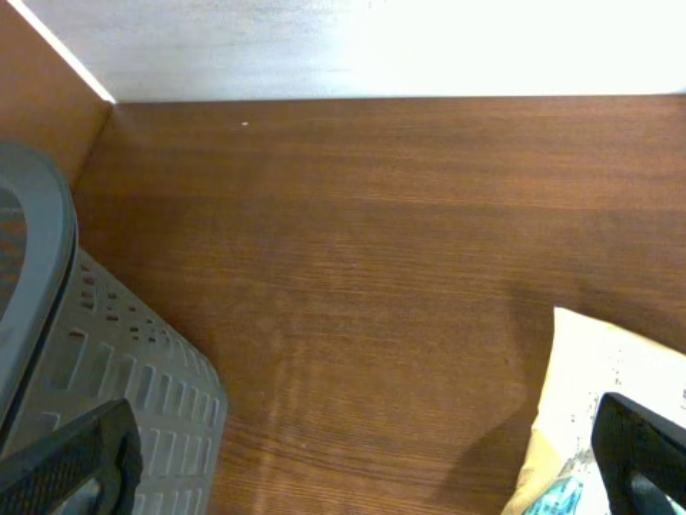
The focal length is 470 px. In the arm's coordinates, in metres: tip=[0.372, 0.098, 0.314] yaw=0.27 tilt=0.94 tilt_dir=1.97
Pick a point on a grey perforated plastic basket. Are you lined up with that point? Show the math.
Grey perforated plastic basket: at (39, 341)
Where the gripper would land if lowered vertically: (434, 478)
Error right in the image: about -0.138 m
Error up in the image: about 0.038 m
Image right, in the arm's axes = (cos(yaw), sin(yaw)) = (cos(0.27), sin(0.27)) = (0.964, 0.267)
Image up, in the arm's axes = (-sin(yaw), cos(yaw)) = (-0.267, 0.964)
Move = error right * image right + error up * image up = -0.138 * (0.964, 0.267) + 0.038 * (-0.267, 0.964) = (-0.143, 0.000) m
Goal = tip + move = (0.372, 0.098) + (-0.143, 0.000) = (0.229, 0.098) m
Length of the move = sqrt((-0.143)^2 + 0.000^2) = 0.143 m
Lined up (within 0.02 m)? 0.143 >= 0.02, so no
